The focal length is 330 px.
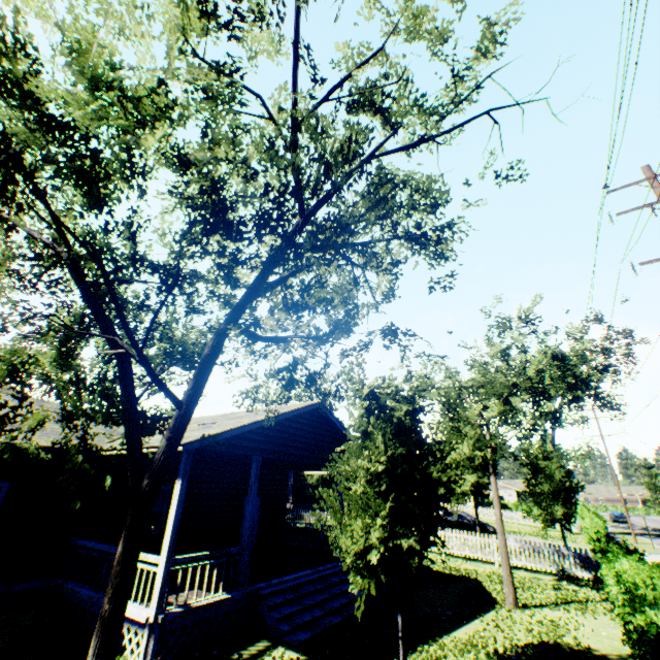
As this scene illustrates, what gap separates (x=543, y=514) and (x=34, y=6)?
2406 centimetres

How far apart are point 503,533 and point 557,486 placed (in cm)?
822

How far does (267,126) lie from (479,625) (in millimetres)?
13852

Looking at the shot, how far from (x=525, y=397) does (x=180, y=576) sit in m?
11.9

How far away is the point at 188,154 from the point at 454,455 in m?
22.0

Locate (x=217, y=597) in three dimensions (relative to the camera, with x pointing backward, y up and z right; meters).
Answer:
(-8.29, -6.72, -2.84)

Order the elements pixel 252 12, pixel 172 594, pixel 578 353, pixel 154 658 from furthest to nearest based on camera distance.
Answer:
pixel 578 353 > pixel 172 594 > pixel 154 658 > pixel 252 12

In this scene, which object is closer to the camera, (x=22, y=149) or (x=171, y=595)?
(x=22, y=149)

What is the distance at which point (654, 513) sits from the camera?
2931 inches

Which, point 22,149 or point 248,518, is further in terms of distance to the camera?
point 248,518

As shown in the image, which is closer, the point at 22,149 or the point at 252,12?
the point at 22,149

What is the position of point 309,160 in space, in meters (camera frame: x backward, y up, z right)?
(-3.67, 1.89, -0.22)

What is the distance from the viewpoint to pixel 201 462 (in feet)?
46.1

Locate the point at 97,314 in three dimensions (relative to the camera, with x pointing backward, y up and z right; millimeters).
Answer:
(-3875, 188, -2731)

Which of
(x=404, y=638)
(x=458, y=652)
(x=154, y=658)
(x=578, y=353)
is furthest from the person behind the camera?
(x=578, y=353)

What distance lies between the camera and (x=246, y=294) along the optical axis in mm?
3801

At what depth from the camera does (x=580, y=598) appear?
12.8 m

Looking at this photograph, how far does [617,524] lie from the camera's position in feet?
157

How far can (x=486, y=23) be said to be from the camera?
9.80 ft

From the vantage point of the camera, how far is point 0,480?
9.04m

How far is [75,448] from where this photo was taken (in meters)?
4.05

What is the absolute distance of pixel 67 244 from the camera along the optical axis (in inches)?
148

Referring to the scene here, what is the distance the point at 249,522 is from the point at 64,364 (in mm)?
7353
